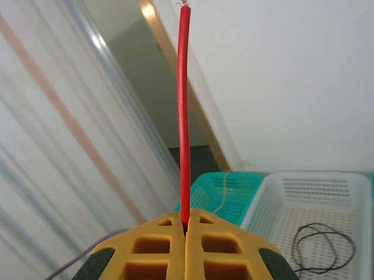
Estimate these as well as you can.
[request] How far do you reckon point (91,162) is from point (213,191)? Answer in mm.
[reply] 463 millimetres
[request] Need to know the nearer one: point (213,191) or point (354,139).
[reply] point (354,139)
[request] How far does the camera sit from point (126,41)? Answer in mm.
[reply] 2181 millimetres
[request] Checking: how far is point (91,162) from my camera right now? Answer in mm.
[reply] 794 millimetres
